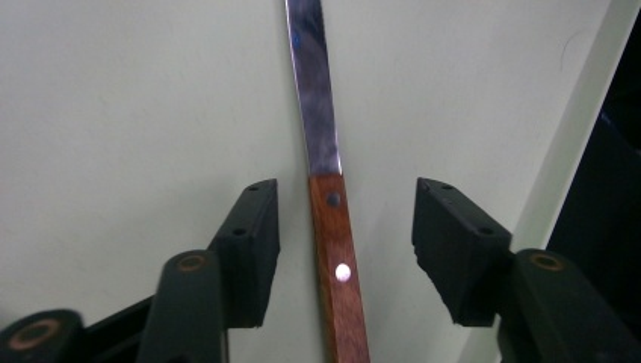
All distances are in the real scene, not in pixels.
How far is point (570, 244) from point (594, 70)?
104mm

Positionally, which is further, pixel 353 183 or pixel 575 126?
pixel 575 126

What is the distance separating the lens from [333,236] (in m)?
0.127

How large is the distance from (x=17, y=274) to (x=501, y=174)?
8.04 inches

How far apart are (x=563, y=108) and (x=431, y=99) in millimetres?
95

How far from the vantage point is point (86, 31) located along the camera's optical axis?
110 mm

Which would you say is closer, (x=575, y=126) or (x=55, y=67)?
(x=55, y=67)

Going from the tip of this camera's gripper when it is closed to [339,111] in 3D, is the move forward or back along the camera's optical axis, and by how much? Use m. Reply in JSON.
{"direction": "forward", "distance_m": 0.029}

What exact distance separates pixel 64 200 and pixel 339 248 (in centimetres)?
9.5

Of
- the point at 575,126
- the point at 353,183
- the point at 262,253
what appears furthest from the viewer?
the point at 575,126

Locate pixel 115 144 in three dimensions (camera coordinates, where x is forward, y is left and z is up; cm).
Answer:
(11.1, 6.9, 1.2)

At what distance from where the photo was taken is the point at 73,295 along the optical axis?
10.4cm

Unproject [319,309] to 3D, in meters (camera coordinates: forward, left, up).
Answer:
(0.132, 0.000, -0.052)

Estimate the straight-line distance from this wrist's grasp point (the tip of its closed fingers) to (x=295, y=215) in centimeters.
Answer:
2.9

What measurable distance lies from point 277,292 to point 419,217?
63 mm

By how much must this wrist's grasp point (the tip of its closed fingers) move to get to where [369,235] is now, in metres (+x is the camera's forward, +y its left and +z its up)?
(0.030, -0.011, -0.017)

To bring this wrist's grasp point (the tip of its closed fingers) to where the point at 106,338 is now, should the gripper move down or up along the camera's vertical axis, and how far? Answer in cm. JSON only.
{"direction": "down", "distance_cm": 2.1}

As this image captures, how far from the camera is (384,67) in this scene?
0.497ft

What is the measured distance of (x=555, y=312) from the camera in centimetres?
5.3

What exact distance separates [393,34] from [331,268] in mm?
112

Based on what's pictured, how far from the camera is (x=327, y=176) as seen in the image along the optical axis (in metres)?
0.130

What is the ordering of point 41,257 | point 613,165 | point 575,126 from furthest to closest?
1. point 613,165
2. point 575,126
3. point 41,257

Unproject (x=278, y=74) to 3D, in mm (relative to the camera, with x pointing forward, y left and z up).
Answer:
(133, 16, 43)

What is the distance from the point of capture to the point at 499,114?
6.87 inches

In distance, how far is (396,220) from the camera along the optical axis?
0.148m

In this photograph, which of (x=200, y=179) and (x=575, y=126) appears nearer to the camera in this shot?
(x=200, y=179)

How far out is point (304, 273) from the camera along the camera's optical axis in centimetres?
13.1
